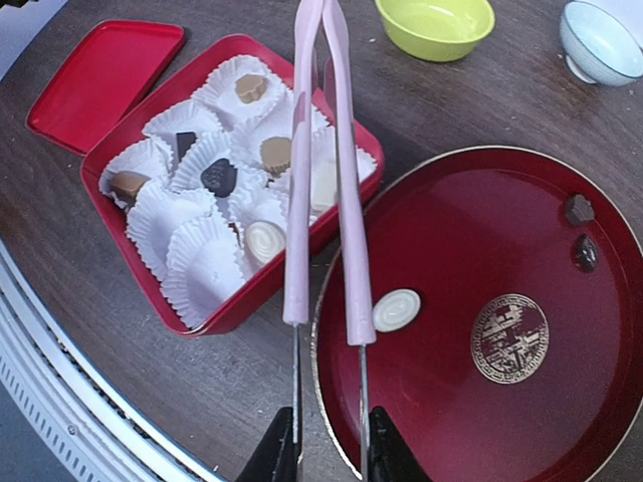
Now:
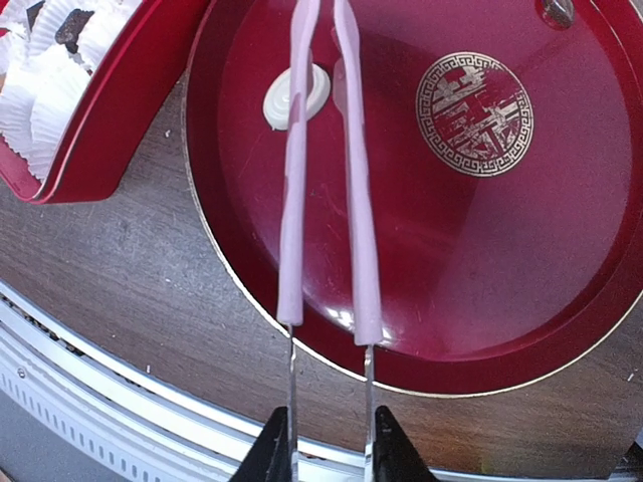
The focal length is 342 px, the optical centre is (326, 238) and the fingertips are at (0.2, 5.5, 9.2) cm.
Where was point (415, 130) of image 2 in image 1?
[467, 348]
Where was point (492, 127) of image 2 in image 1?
[518, 350]
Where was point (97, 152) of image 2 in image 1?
[239, 311]
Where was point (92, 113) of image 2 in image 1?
[246, 294]
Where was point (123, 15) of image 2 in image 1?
[274, 196]
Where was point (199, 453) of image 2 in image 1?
out of view
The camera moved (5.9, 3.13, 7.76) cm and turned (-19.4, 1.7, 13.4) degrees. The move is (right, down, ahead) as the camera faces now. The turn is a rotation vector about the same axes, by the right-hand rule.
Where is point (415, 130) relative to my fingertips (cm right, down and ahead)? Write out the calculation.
Match in image 1: (467, 348)
Lens distortion: too large to triangulate
Estimated depth ≈ 16.6 cm
Right of the camera ≈ 4.6 cm
Down from the camera ≈ -5.6 cm
Offset = (right, down, depth) - fingertips = (4.6, -5.6, 16.6) - (0.2, 5.5, 9.2) = (4.4, -11.1, 7.4) cm
Between the fingers? no
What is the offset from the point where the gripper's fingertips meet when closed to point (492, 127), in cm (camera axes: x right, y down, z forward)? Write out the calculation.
Match in image 1: (518, 350)
Lens distortion: too large to triangulate
Estimated depth ≈ 16.3 cm
Right of the camera ≈ 9.0 cm
Down from the camera ≈ -6.0 cm
Offset = (right, down, depth) - fingertips = (9.0, -6.0, 16.3) - (0.2, 5.5, 9.2) = (8.8, -11.5, 7.1) cm
Between the fingers? no
